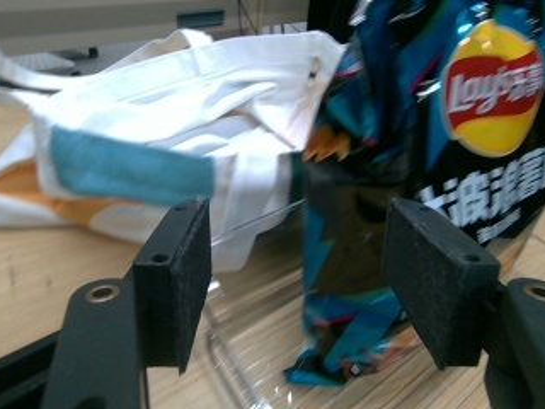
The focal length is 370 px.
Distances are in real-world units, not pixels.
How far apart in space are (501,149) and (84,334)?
0.19 meters

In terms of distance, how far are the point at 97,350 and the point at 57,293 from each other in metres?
0.23

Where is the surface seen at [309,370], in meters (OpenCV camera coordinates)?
(0.021, 0.095, 0.212)

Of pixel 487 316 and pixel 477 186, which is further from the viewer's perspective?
pixel 477 186

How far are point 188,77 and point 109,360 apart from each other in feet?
1.22

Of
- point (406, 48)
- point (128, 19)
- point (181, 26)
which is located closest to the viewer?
point (406, 48)

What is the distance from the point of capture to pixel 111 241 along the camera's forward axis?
28.4 cm

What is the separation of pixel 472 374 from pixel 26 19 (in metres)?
1.47

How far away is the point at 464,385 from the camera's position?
234 mm

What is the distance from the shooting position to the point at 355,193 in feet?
0.55

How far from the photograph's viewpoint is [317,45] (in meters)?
0.38

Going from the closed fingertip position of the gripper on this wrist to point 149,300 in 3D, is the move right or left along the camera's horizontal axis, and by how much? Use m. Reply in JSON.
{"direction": "left", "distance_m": 0.030}

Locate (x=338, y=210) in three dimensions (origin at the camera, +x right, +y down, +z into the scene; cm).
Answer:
(3.0, 0.3, 17.3)

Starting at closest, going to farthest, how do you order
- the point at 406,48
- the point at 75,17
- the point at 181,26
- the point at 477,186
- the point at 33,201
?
the point at 406,48
the point at 477,186
the point at 33,201
the point at 75,17
the point at 181,26

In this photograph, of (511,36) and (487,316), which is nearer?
(487,316)

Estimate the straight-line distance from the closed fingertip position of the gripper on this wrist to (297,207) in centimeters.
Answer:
11.9

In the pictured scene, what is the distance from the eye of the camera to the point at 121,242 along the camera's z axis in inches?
11.17

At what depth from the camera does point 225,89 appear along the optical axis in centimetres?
39.0

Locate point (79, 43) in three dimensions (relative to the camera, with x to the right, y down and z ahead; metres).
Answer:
(-0.689, -0.573, 1.285)

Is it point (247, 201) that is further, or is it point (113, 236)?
point (113, 236)

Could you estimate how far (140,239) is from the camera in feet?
0.84

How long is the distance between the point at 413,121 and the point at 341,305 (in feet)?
0.31

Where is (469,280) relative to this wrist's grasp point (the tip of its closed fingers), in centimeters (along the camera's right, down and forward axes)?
(3.1, 0.7, -4.3)

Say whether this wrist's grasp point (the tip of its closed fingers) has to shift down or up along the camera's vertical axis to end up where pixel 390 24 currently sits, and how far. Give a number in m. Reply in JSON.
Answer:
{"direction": "up", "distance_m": 0.080}

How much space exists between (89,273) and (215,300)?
0.09m

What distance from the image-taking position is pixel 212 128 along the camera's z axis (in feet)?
1.27

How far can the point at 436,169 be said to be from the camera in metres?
0.16
